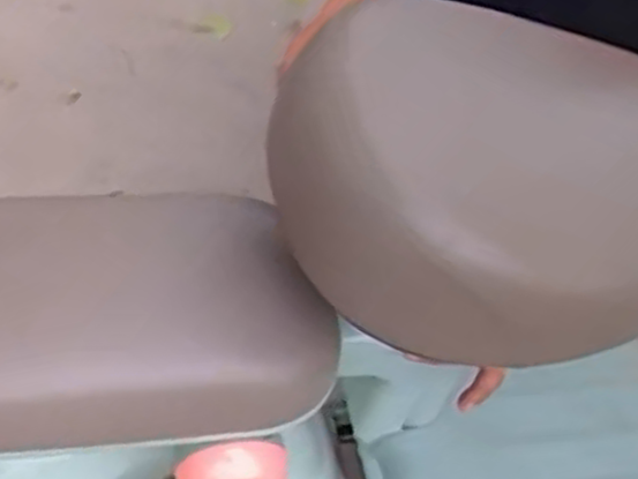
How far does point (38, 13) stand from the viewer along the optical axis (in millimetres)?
1548

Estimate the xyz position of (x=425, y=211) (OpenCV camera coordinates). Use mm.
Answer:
(49, -13, 406)

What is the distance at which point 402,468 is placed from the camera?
73.7 centimetres

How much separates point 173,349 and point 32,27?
3.891 feet

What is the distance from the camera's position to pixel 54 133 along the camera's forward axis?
1.408 m

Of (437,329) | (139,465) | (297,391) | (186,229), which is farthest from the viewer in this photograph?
(139,465)

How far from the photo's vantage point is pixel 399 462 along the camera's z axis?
739 mm

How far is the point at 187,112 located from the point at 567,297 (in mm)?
1089

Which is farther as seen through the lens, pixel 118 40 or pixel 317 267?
pixel 118 40

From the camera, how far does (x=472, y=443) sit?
2.486 feet

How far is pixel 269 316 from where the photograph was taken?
1.839 ft

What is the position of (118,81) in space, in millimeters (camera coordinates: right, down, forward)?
(-351, -278, 1470)

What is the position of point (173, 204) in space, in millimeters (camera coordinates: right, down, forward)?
(-102, -24, 592)

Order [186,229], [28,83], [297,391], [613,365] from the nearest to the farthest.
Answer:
[297,391], [186,229], [613,365], [28,83]

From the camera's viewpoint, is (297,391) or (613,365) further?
(613,365)

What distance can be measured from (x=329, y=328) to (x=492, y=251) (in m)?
0.174

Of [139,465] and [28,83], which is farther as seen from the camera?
[28,83]

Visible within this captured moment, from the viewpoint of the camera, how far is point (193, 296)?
1.852 ft

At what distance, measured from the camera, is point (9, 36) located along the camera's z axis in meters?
1.524

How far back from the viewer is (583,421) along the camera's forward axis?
78.7 centimetres

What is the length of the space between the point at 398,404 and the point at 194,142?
76.2 cm

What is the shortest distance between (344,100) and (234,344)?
17.6cm

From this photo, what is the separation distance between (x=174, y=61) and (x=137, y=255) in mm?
975
